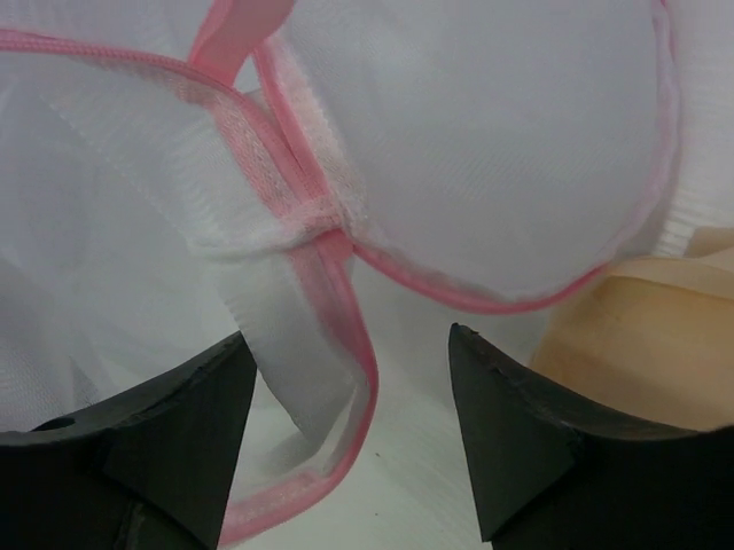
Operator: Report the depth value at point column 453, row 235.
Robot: 9.1 in from the camera.
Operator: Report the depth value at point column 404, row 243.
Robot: 9.8 in from the camera.
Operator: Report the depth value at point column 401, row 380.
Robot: 10.0 in from the camera.
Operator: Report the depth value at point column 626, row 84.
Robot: 7.2 in from the camera.
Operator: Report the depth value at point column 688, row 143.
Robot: 6.7 in from the camera.
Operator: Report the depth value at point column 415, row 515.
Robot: 9.7 in from the camera.
